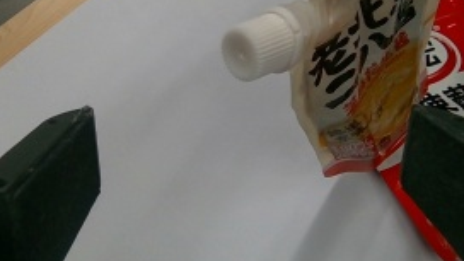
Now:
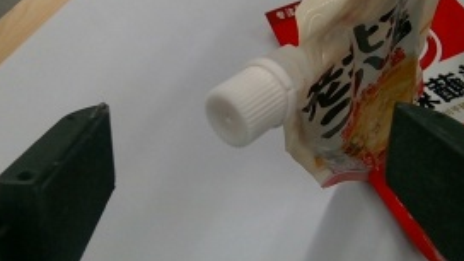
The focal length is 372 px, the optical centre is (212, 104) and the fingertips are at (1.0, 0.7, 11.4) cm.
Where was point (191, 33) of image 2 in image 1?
[211, 29]
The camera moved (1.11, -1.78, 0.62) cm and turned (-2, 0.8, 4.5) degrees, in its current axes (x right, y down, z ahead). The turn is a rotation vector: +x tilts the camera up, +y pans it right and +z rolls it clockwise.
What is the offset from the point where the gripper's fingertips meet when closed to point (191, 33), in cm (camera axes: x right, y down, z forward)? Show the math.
In image 1: (211, 29)
Lens distortion: small
Without the rotation = (211, 29) rotated by (2, -0.8, -4.5) degrees = (199, 16)
Parallax in y = 16 - 33 = -17 px
Pixels from centre = 16 - 104 = -88 px
Depth = (focal length * move down - pixels from centre * move ahead) / parallax = (372 * (-1.78) - (-88) * 0.62) / (-17) = (-662.16 - (-54.56)) / (-17) = -607.6 / (-17) = 35.7 cm
Right of the camera = (x - centre x) * depth / focal length = (191 - 212) * 35.7 / 372 = -2.0 cm
Down from the camera = (y - centre y) * depth / focal length = (33 - 104) * 35.7 / 372 = -6.8 cm
Offset = (right, down, depth) - fingertips = (-2.0, -6.8, 35.7) - (1.0, 0.7, 11.4) = (-3.0, -7.5, 24.3) cm
Between the fingers? no
